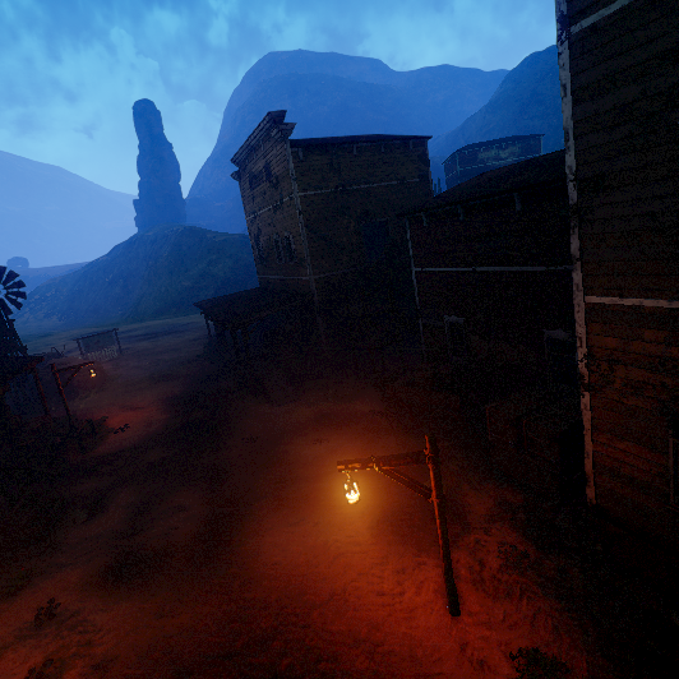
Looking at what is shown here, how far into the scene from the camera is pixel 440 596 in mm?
7839

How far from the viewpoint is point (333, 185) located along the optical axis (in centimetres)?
1964

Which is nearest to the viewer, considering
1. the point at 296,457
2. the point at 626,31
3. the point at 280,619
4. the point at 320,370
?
the point at 626,31

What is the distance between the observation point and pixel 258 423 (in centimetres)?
1662

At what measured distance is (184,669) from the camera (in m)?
7.29

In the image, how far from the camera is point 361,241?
20.8 m

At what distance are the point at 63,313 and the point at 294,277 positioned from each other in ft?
223

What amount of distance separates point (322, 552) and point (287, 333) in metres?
11.9

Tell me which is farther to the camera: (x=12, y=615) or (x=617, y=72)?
(x=12, y=615)

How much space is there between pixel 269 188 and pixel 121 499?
16.3 meters

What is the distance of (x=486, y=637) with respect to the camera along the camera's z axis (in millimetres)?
6974

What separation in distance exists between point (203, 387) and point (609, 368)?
1978cm

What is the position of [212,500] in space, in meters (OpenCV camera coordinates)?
(-3.67, 4.58, 11.96)

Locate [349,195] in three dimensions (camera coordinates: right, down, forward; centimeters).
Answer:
(44, -725, 2006)

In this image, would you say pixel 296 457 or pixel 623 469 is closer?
pixel 623 469

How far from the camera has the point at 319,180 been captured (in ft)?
63.3

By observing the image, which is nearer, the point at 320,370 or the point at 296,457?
the point at 296,457

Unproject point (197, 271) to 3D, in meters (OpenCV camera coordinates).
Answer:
(-21.93, -10.66, 61.70)

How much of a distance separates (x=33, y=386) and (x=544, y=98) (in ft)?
288

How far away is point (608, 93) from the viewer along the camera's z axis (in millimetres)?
5579

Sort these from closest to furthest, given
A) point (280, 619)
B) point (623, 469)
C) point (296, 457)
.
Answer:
point (623, 469), point (280, 619), point (296, 457)

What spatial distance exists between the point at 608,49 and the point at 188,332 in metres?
40.4

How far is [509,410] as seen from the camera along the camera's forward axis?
34.1ft
